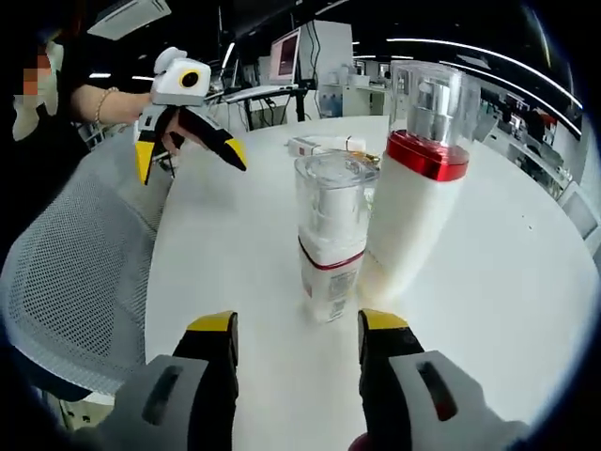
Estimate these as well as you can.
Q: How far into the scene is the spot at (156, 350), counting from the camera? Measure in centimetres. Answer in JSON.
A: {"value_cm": 12.0}
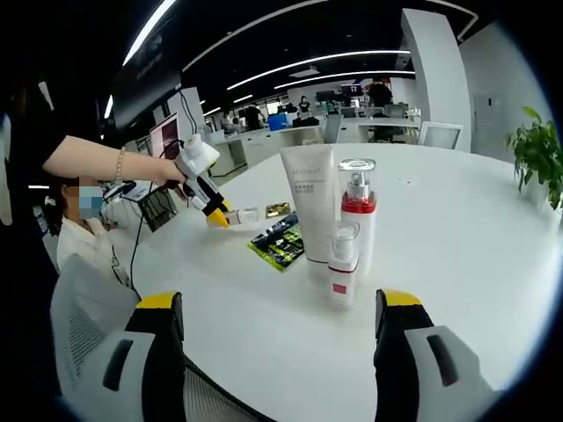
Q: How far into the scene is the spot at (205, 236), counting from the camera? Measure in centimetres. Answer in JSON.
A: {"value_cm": 44.5}
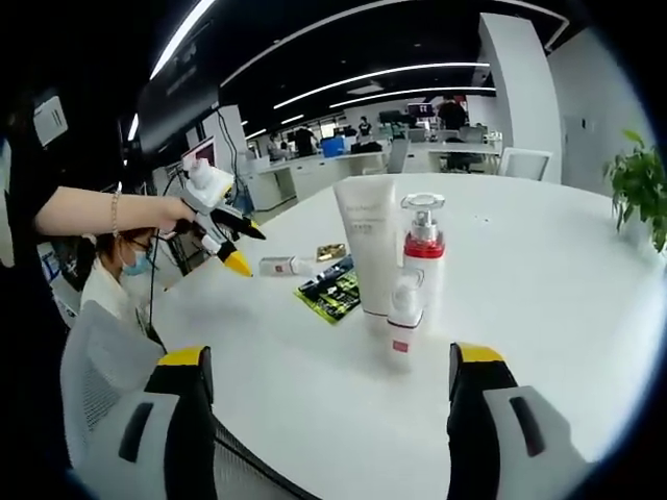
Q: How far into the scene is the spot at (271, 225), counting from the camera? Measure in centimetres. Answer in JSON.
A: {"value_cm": 74.7}
